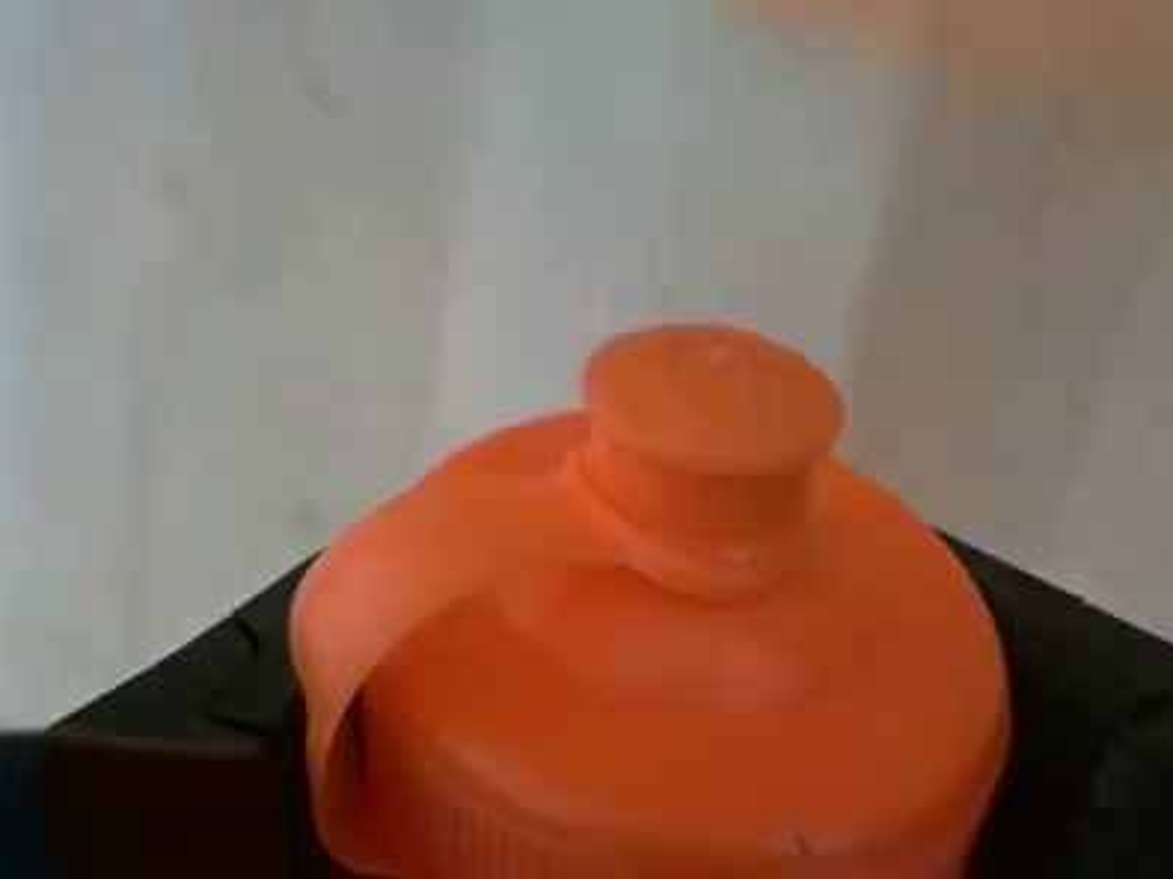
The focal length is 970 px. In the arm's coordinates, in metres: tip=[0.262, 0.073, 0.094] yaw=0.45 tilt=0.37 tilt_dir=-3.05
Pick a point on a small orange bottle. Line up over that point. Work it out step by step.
Small orange bottle: at (642, 636)
Going straight down, the gripper lands at: (616, 522)
Error right in the picture ≈ 0.011 m
Error up in the picture ≈ 0.007 m (measured in the arm's xy plane; from this camera angle, the point appears below the landing spot)
Picture right, in the arm's axes = (cos(yaw), sin(yaw)) = (cos(0.45), sin(0.45)) = (0.900, 0.435)
Picture up, in the arm's axes = (-sin(yaw), cos(yaw)) = (-0.435, 0.900)
Move = error right * picture right + error up * picture up = 0.011 * (0.900, 0.435) + 0.007 * (-0.435, 0.900) = (0.007, 0.011) m
Target = tip + move = (0.262, 0.073) + (0.007, 0.011) = (0.269, 0.084) m
Distance to move = sqrt(0.007^2 + 0.011^2) = 0.013 m
Lined up before the move (within 0.02 m)? 0.013 < 0.02, so yes
